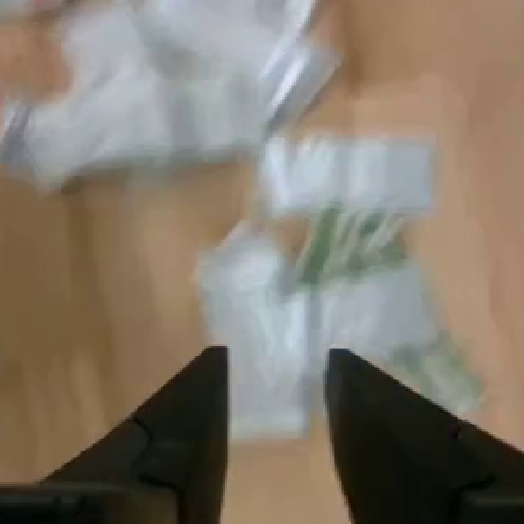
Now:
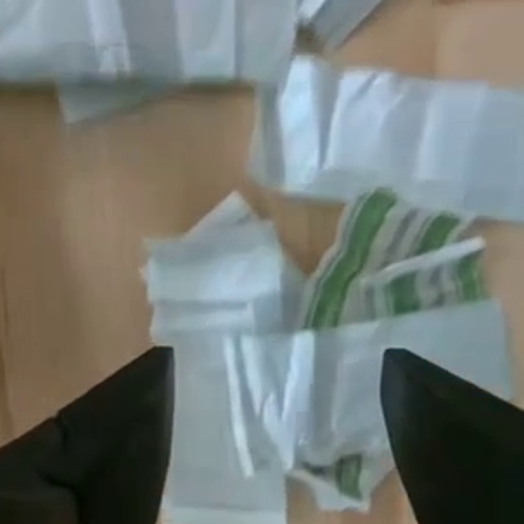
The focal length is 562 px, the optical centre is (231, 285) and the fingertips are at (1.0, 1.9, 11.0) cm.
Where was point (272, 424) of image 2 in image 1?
[281, 358]
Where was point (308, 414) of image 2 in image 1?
[304, 349]
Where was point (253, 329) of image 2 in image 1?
[263, 302]
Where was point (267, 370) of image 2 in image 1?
[274, 326]
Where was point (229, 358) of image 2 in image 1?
[250, 321]
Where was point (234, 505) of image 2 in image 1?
[265, 414]
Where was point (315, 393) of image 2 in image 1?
[307, 336]
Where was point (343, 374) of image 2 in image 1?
[324, 321]
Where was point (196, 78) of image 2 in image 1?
[210, 158]
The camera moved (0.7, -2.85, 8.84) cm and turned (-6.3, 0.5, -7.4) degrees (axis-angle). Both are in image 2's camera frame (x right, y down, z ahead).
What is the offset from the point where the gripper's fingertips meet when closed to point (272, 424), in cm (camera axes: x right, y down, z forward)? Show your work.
Match in image 1: (281, 358)
Lens distortion: small
With the camera's turn undone = (281, 358) rotated by (6.3, -0.5, 7.4) degrees = (270, 301)
Parallax in y = 301 − 424 = -123 px
Pixels from centre = 301 − 285 = 16 px
Depth = (focal length × move down − pixels from centre × move ahead) / parallax = (562 × (-2.85) − 16 × 8.84) / (-123) = (-1601.7 − 141.44) / (-123) = -1743.14 / (-123) = 14.2 cm
Right of the camera = (x − centre x) × depth / focal length = (272 − 231) × 14.2 / 562 = 1.0 cm
Down from the camera = (y − centre y) × depth / focal length = (424 − 285) × 14.2 / 562 = 3.5 cm
Offset = (right, down, depth) − fingertips = (1.0, 3.5, 14.2) − (1.0, 1.9, 11.0) = (0.0, 1.6, 3.2) cm
Between the fingers? no
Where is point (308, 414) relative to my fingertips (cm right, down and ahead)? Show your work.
Match in image 1: (304, 349)
Lens distortion: small
With the camera's turn undone = (304, 349) rotated by (6.3, -0.5, 7.4) degrees = (294, 296)
Parallax in y = 296 − 414 = -118 px
Pixels from centre = 296 − 285 = 11 px
Depth = (focal length × move down − pixels from centre × move ahead) / parallax = (562 × (-2.85) − 11 × 8.84) / (-118) = (-1601.7 − 97.24) / (-118) = -1698.94 / (-118) = 14.4 cm
Right of the camera = (x − centre x) × depth / focal length = (308 − 231) × 14.4 / 562 = 2.0 cm
Down from the camera = (y − centre y) × depth / focal length = (414 − 285) × 14.4 / 562 = 3.3 cm
Offset = (right, down, depth) − fingertips = (2.0, 3.3, 14.4) − (1.0, 1.9, 11.0) = (1.0, 1.4, 3.4) cm
Between the fingers? no
